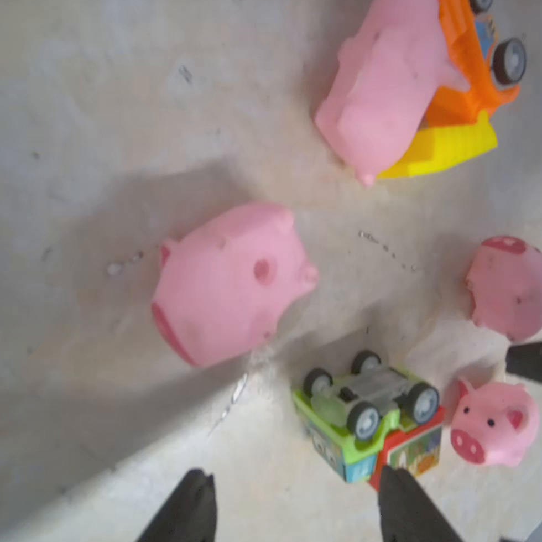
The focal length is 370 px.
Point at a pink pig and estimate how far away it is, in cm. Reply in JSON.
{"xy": [235, 272], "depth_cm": 8.5}
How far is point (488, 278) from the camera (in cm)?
15.7
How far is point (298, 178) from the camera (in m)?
0.118
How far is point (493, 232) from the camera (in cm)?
17.5
